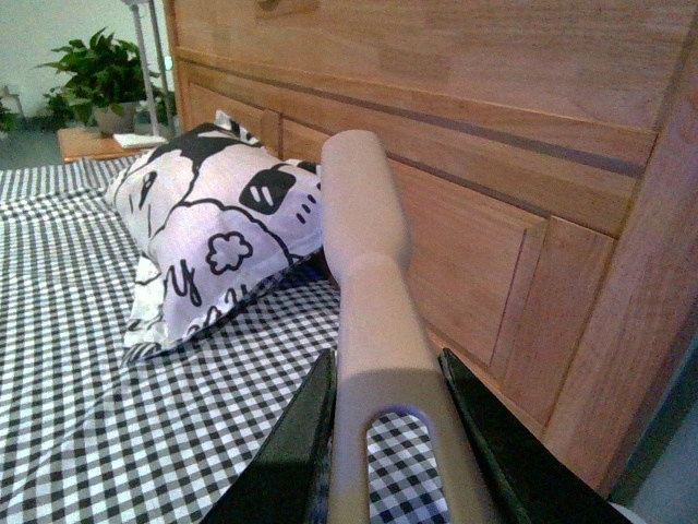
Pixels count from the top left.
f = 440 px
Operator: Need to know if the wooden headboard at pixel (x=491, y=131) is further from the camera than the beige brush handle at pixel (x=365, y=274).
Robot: yes
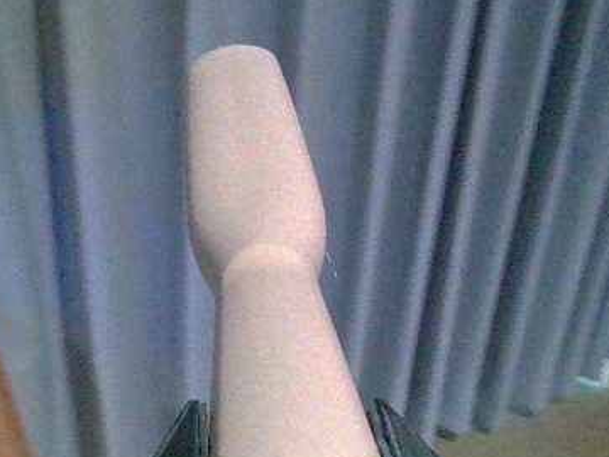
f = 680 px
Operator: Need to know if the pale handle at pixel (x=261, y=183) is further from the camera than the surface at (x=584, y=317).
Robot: no
